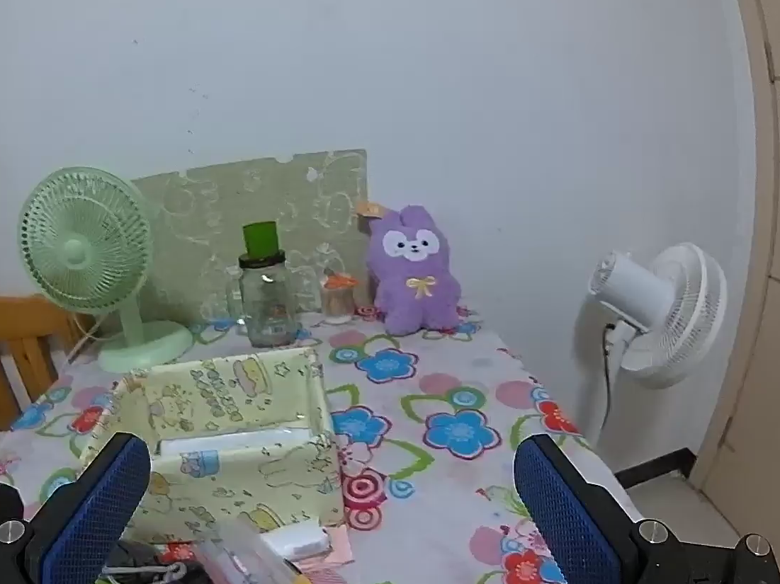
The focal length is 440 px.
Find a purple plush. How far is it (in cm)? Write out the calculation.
Location: (408, 253)
Opposite edges: (375, 278), (448, 264)
Size in the image = sqrt((448 - 375)**2 + (278 - 264)**2) = 74 px
Real size ~ 11.8 cm
Depth = focal length * real size / size in the image = 440 * 11.8 / 74 = 70.2 cm
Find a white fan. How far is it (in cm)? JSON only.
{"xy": [668, 304], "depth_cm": 60.7}
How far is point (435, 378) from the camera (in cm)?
52.9
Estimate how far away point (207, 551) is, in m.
0.264
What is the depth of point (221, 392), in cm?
42.3
